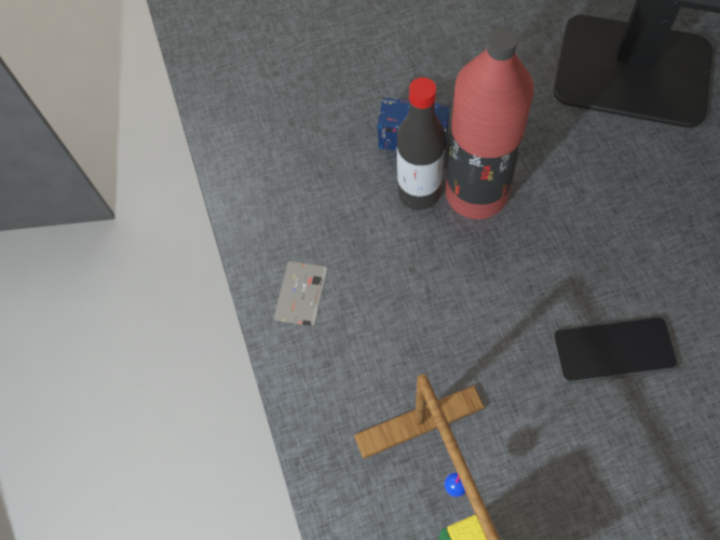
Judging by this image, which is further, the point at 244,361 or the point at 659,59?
the point at 244,361

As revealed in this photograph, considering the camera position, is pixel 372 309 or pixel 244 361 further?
pixel 244 361

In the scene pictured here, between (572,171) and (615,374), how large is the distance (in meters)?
0.299

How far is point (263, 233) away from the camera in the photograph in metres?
1.060

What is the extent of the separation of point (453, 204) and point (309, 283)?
225mm

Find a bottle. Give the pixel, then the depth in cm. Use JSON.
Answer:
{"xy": [488, 127], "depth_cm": 85.5}

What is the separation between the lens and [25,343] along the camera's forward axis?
1.787 meters

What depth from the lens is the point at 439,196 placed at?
1.066 metres

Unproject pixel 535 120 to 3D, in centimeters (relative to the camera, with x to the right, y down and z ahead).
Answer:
(25.7, -21.8, 111.2)

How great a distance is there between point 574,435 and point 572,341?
11.7 cm

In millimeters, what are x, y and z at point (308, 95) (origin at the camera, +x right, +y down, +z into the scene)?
(-77, -261, 1151)

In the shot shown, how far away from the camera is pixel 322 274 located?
1.029 metres

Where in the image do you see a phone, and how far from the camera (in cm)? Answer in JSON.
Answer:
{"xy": [614, 350], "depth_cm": 95.6}

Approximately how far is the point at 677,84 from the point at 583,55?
143 mm

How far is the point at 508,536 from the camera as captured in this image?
88.1 cm

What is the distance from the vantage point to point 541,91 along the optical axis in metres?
1.133

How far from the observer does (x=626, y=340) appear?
0.960 meters

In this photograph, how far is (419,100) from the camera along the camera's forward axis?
86.1 cm

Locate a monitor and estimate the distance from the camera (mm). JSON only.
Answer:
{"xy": [683, 59], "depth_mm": 1131}
